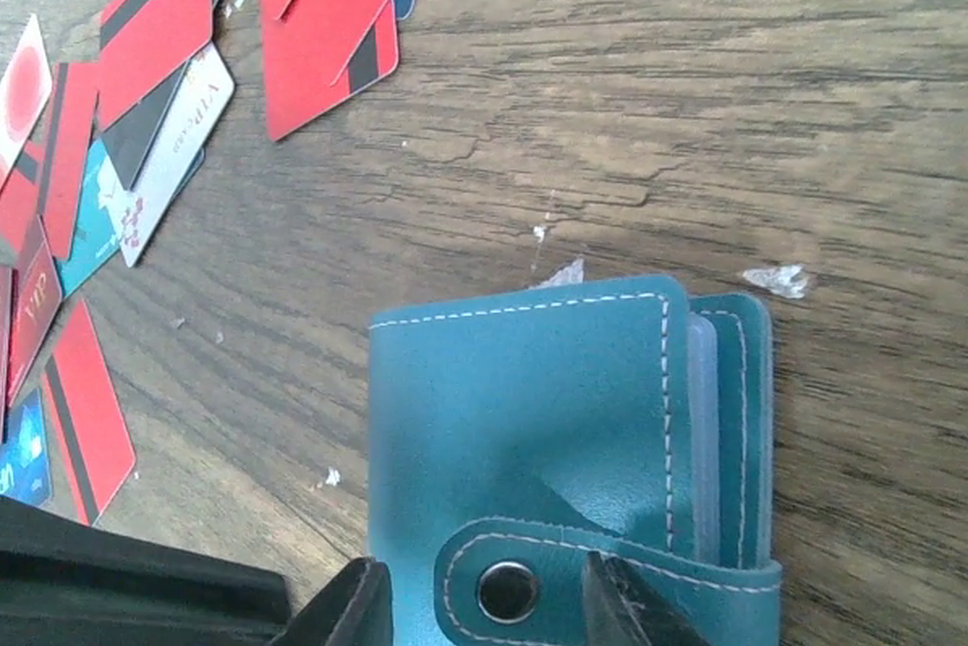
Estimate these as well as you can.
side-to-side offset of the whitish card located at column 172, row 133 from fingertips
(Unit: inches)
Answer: 4.4 in left
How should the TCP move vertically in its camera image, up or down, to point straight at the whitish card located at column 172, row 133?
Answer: up
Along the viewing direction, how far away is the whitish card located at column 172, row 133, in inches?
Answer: about 8.8 in
